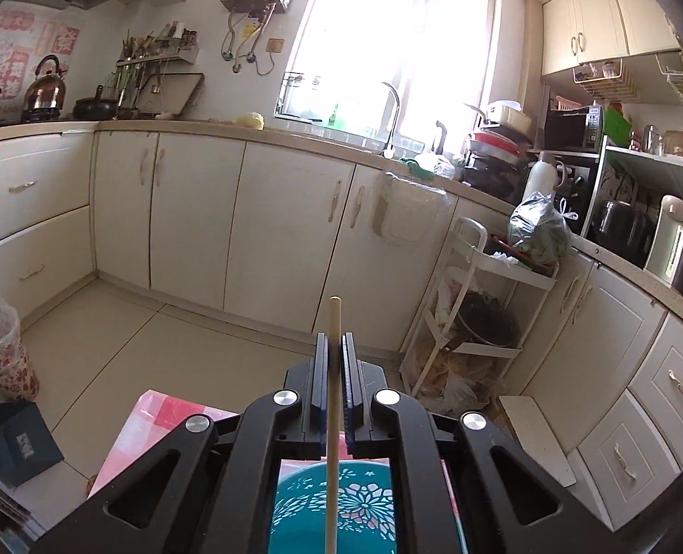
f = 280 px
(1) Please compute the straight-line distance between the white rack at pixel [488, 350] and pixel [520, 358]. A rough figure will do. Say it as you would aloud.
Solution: Eighteen centimetres.
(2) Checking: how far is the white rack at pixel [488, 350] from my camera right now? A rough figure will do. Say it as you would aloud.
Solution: Eighty-three centimetres.
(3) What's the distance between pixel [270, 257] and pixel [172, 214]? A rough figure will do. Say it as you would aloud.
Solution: Forty-two centimetres.
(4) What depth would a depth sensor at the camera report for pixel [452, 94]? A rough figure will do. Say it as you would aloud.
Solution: One hundred twenty-six centimetres.
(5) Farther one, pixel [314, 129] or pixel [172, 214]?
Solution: Pixel [314, 129].
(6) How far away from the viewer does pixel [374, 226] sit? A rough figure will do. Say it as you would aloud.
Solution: Ninety-one centimetres.
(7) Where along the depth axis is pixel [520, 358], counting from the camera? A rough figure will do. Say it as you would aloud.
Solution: Eighty-six centimetres.
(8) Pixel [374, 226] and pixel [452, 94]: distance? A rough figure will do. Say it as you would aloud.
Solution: One hundred seven centimetres.
